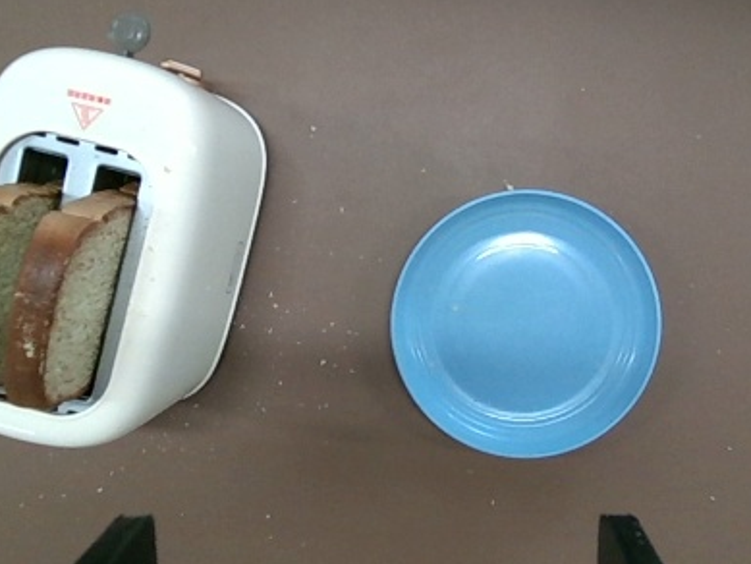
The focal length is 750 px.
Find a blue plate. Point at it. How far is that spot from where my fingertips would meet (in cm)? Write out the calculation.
Where the fingertips would meet: at (380, 531), depth ≈ 16.4 cm
Blue plate: at (528, 323), depth ≈ 56.1 cm
Ahead = object depth - fingertip depth = 56.1 - 16.4 = 39.7 cm
Right of the fingertips ≈ 8.6 cm
Down from the fingertips ≈ -0.6 cm
Distance = √(ahead² + right² + down²) = √(39.7² + 8.6² + (-0.6)²) = 40.6 cm
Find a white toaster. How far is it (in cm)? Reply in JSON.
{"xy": [199, 211], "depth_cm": 42.3}
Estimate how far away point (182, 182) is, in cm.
40.8
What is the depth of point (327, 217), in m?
0.566
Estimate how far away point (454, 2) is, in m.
0.561
